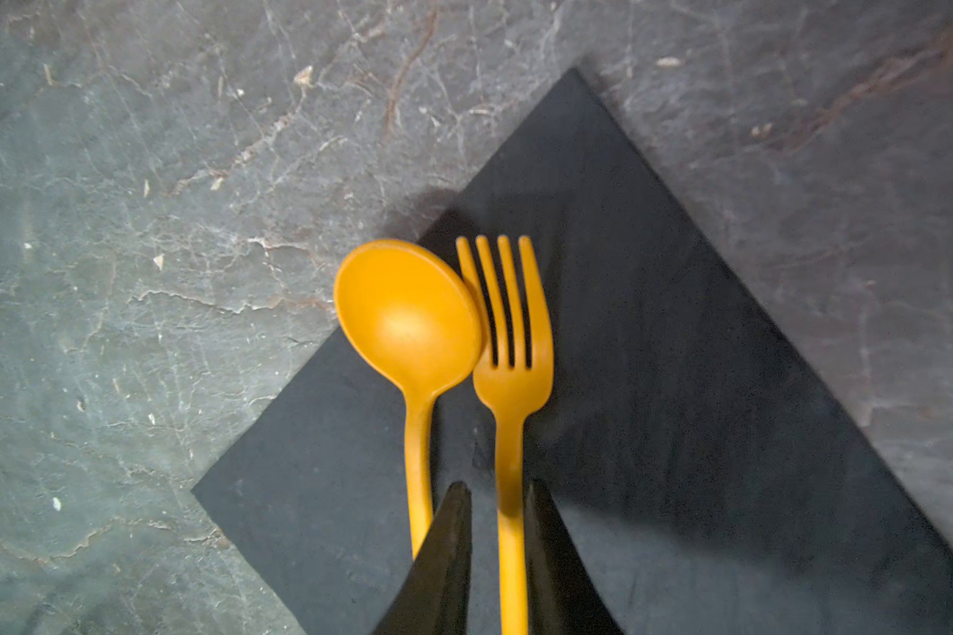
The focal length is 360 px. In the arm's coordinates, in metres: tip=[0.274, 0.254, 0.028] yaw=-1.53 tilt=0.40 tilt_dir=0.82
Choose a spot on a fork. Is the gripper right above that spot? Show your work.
Fork: pixel (513, 387)
Spot straight below the gripper: (502, 488)
Gap right in the image ≈ 0.002 m
Gap up in the image ≈ 0.028 m
Image right, in the arm's axes = (cos(yaw), sin(yaw)) = (cos(-1.53), sin(-1.53)) = (0.041, -0.999)
Image up, in the arm's axes = (-sin(yaw), cos(yaw)) = (0.999, 0.041)
Move = gap right × image right + gap up × image up = 0.002 × (0.041, -0.999) + 0.028 × (0.999, 0.041) = (0.028, -0.001) m
Target = tip + move = (0.274, 0.254) + (0.028, -0.001) = (0.302, 0.253) m
Length of the move = √(0.028² + (-0.001)²) = 0.028 m
Lined up (within 0.02 m)? 0.028 ≥ 0.02, so no
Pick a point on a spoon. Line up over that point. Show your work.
Spoon: pixel (404, 300)
Spot straight below the gripper: (502, 488)
Gap right in the image ≈ -0.024 m
Gap up in the image ≈ 0.051 m
Image right, in the arm's axes = (cos(yaw), sin(yaw)) = (cos(-1.53), sin(-1.53)) = (0.041, -0.999)
Image up, in the arm's axes = (-sin(yaw), cos(yaw)) = (0.999, 0.041)
Move = gap right × image right + gap up × image up = -0.024 × (0.041, -0.999) + 0.051 × (0.999, 0.041) = (0.050, 0.026) m
Target = tip + move = (0.274, 0.254) + (0.050, 0.026) = (0.324, 0.280) m
Length of the move = √(0.050² + 0.026²) = 0.056 m
Lined up before moving (within 0.02 m)? 0.056 ≥ 0.02, so no
